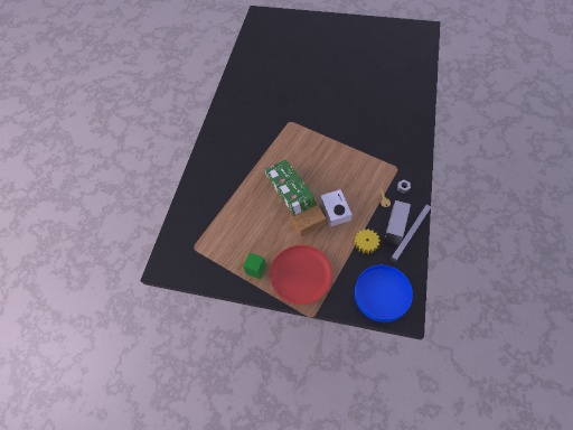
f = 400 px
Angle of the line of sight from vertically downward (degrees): 28
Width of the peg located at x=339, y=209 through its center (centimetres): 2.4
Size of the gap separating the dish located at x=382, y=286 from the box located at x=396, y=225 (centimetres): 6.2
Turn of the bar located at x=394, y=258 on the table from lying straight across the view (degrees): 53
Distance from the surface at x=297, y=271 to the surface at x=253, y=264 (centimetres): 9.9
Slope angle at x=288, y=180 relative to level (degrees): 14
